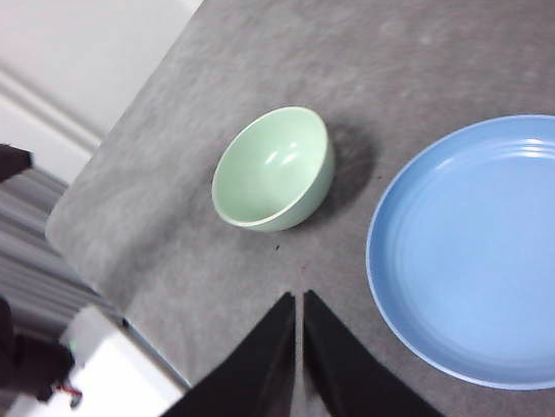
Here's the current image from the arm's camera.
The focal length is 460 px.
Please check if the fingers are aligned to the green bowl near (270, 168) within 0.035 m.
No
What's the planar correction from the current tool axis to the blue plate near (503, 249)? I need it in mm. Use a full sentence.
The alignment correction needed for the blue plate near (503, 249) in the gripper's frame is 149 mm right and 84 mm down.
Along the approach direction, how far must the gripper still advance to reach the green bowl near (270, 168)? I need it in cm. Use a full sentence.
The axial distance from the jaws to the green bowl near (270, 168) is 38.0 cm.
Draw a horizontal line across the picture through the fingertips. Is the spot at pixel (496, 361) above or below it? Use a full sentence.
The spot at pixel (496, 361) appears below the fingertips in the picture.
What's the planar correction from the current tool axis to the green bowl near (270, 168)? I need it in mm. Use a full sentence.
In the gripper frame, pointing the fingers straight at the green bowl near (270, 168) calls for a shift of 29 mm left and 82 mm down.
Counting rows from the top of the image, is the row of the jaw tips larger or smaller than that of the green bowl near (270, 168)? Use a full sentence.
The row number is larger for the jaw tips.
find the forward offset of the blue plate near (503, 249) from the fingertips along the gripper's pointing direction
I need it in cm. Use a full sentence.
The axial distance from the jaws to the blue plate near (503, 249) is 19.3 cm.
